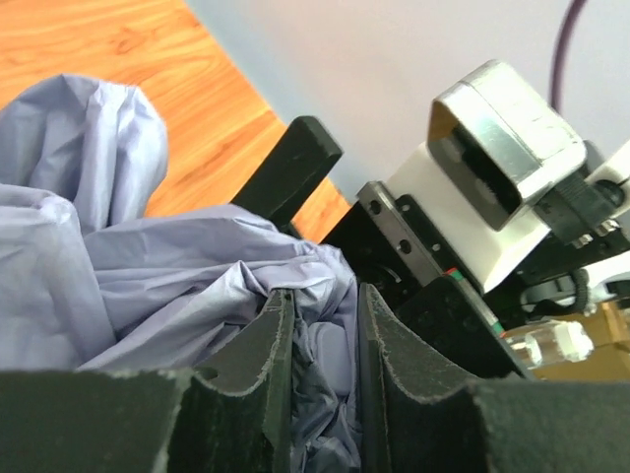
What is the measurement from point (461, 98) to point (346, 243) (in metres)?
0.09

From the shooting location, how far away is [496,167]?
0.433 feet

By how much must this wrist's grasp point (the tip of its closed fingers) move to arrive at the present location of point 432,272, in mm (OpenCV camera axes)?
(41, -5, 17)

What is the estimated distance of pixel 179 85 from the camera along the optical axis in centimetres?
57.5

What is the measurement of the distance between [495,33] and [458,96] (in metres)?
0.54

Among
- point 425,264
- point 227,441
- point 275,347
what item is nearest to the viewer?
point 227,441

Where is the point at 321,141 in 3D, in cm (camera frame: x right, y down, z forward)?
(0.3, -3.8, 16.9)

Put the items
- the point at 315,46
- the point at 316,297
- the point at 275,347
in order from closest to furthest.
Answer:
the point at 275,347 → the point at 316,297 → the point at 315,46

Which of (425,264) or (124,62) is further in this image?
(124,62)

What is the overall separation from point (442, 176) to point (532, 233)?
40 mm

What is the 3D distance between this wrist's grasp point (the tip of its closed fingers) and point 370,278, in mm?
52

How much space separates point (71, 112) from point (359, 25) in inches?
20.80

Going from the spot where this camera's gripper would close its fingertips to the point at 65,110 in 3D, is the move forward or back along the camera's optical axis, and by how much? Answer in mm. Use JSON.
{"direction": "forward", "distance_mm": 57}

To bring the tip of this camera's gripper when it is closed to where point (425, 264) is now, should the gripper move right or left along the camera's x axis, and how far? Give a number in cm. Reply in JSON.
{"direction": "right", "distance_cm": 3.8}

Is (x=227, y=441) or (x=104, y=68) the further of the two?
(x=104, y=68)

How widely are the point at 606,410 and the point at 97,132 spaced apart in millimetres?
210

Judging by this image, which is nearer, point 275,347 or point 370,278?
point 275,347

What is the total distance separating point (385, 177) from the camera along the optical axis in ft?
2.44

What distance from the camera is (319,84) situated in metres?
0.70

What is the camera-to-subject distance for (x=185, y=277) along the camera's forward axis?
0.536ft

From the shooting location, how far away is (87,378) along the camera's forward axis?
35 millimetres

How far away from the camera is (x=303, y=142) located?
0.563 feet

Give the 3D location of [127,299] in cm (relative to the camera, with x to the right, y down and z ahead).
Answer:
(-7.1, 2.4, 16.5)

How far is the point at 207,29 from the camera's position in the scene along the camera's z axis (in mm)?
708

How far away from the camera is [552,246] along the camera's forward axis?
186 millimetres

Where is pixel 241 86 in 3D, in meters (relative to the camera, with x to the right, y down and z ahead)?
(-0.114, -0.234, 0.671)

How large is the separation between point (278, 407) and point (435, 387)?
0.03 meters
